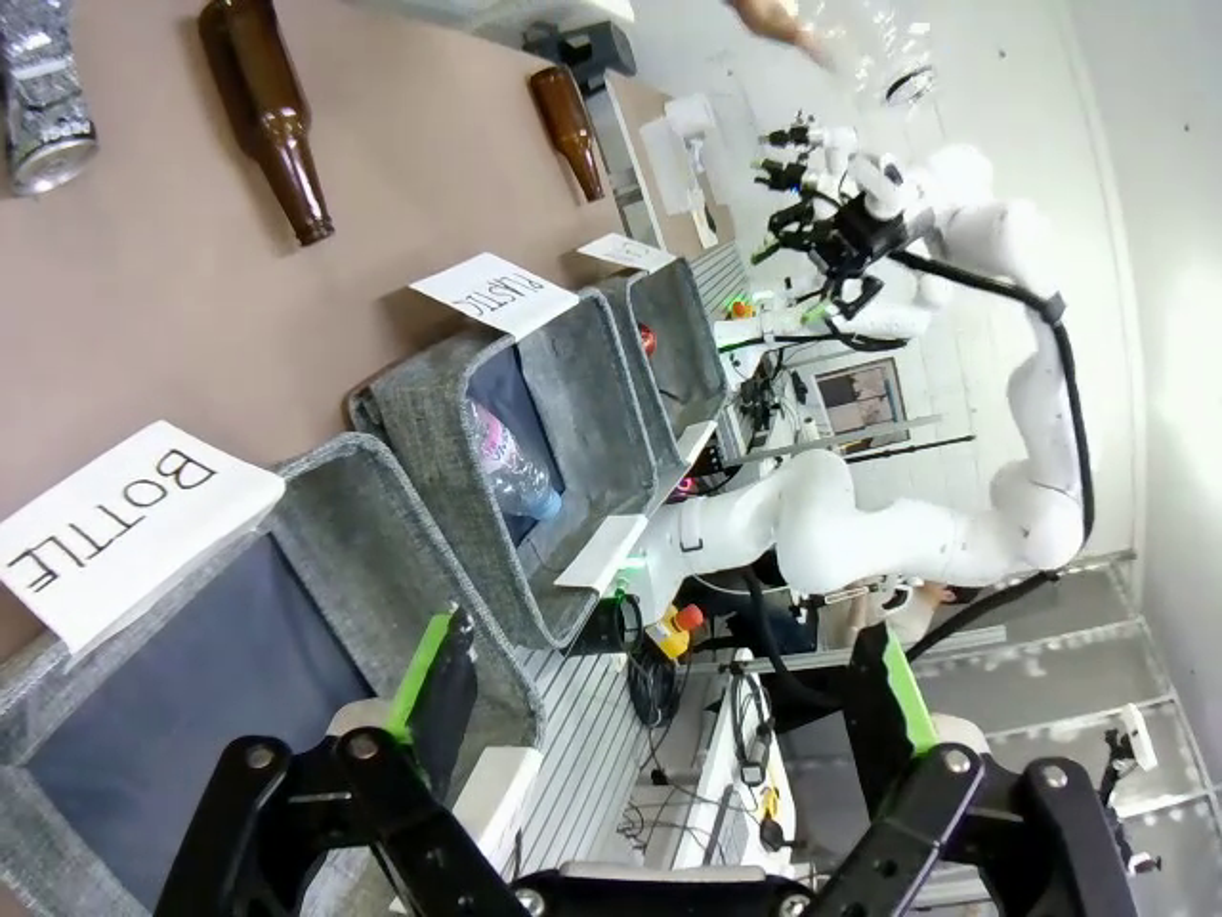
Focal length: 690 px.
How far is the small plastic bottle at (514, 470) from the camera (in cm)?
65.6
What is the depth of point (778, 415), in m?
2.544
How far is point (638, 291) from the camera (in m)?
0.944
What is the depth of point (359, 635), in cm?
41.0
